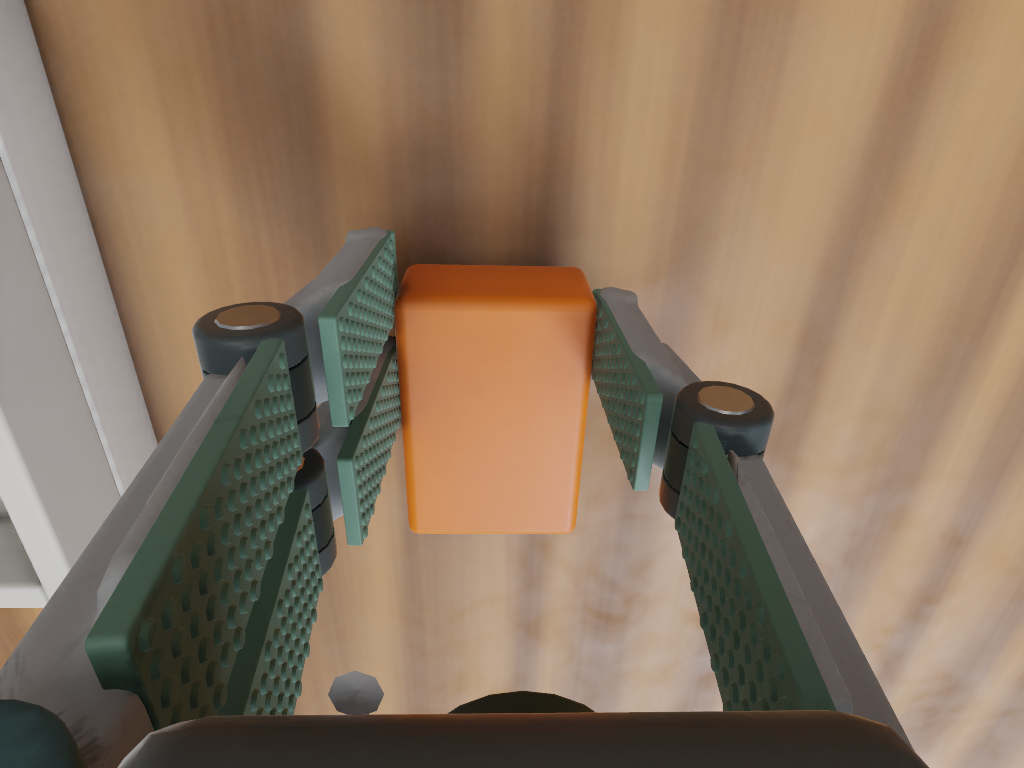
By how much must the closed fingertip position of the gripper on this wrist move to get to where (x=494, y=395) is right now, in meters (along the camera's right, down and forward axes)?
(-0.001, 0.011, 0.015)

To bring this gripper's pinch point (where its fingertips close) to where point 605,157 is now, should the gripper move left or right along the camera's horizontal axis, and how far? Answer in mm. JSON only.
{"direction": "right", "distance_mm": 35}

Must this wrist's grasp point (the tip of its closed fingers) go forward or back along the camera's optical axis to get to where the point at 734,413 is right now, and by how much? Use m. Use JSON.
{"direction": "back", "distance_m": 0.052}

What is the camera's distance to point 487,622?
0.306m

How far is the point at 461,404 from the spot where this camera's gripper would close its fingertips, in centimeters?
2.4

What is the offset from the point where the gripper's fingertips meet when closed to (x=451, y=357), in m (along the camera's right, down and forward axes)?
(-0.013, 0.000, 0.009)

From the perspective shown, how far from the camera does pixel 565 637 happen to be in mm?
313

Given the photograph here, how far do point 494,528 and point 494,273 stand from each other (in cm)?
8.8

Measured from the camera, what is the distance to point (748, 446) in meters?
0.122

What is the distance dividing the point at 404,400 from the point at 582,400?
0.056 metres

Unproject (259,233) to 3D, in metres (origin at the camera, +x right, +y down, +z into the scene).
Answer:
(-0.087, -0.052, 0.212)

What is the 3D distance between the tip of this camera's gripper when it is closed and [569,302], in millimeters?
27

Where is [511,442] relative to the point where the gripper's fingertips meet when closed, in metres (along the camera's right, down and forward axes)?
(0.005, 0.027, 0.024)

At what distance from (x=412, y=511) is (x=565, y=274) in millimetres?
95

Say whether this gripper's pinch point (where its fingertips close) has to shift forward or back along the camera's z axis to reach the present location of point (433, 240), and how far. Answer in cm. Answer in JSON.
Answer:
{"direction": "forward", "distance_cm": 3.9}

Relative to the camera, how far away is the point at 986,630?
0.320 meters

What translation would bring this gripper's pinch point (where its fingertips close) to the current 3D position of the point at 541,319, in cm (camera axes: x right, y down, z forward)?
(1.3, -1.1, 0.4)

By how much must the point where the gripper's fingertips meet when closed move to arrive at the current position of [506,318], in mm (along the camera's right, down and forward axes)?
(3, -11, 3)

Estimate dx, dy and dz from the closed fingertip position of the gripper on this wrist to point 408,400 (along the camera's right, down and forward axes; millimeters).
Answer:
(-27, 13, 16)

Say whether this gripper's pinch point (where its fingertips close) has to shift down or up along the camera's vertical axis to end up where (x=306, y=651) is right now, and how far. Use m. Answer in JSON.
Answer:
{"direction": "down", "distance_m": 0.060}
